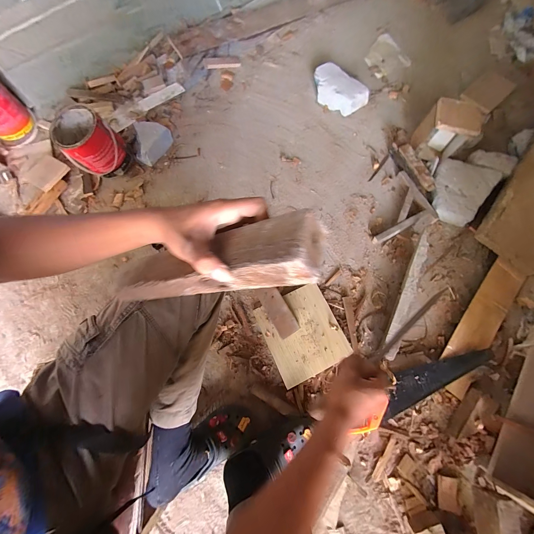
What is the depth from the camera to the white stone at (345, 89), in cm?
93.0
